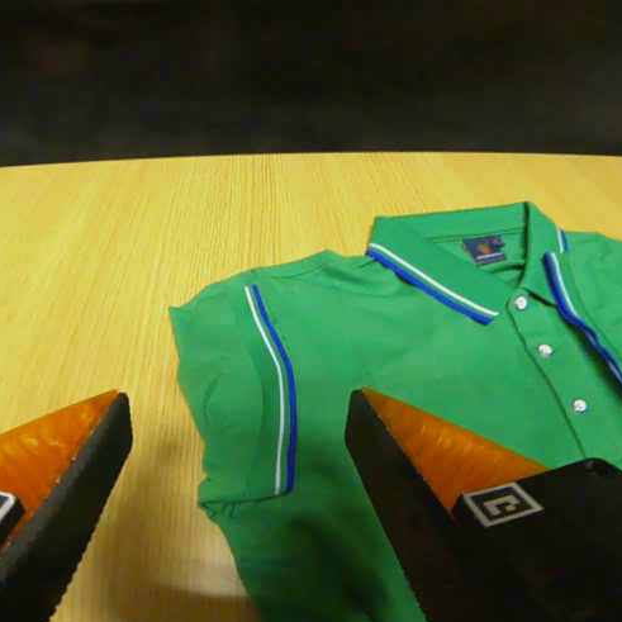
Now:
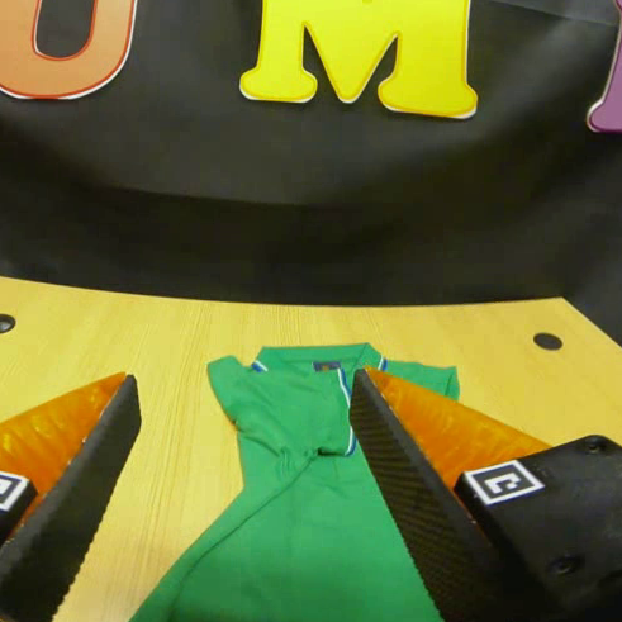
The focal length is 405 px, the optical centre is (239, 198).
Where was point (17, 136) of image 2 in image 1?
out of view
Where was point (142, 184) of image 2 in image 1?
out of view
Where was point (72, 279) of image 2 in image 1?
[59, 158]
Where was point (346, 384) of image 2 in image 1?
[549, 270]
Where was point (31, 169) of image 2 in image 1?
out of view
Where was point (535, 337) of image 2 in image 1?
out of view
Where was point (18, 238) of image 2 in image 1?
out of view
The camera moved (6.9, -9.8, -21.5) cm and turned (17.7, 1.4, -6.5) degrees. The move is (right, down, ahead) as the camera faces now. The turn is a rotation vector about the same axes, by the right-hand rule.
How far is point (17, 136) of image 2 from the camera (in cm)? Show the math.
In image 1: out of view, so can't triangulate
Estimated depth ≈ 53.1 cm
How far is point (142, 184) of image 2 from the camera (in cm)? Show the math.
In image 1: out of view, so can't triangulate
Estimated depth ≈ 55.2 cm
